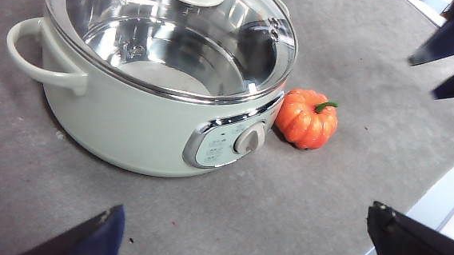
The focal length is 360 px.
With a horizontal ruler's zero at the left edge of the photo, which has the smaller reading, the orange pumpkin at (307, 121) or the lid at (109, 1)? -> The lid.
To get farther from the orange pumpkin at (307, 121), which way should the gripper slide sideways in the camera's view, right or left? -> Left.
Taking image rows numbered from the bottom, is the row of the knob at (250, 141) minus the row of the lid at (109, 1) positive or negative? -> Negative.
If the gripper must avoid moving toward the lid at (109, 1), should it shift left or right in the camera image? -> Right.
